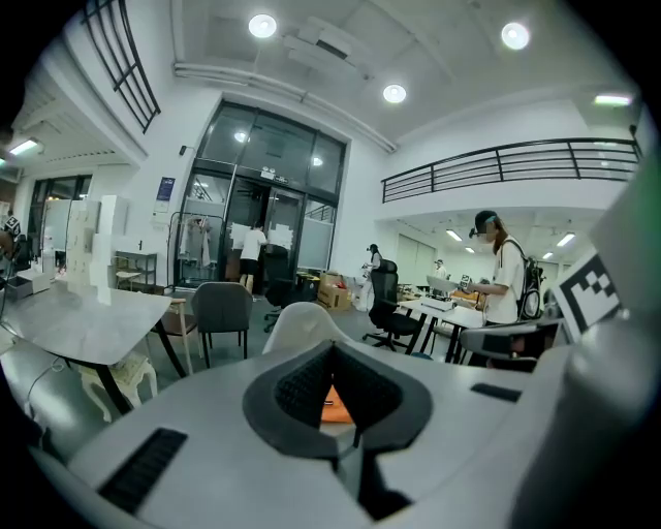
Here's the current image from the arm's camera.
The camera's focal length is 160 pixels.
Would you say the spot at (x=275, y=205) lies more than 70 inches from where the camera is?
yes
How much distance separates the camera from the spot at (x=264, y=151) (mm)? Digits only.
2993
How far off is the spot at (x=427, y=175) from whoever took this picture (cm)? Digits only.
308.8
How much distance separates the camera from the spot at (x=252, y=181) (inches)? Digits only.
114.7
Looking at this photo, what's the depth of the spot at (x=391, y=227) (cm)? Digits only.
469.4
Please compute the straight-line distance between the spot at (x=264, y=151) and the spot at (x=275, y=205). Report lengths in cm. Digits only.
135.4
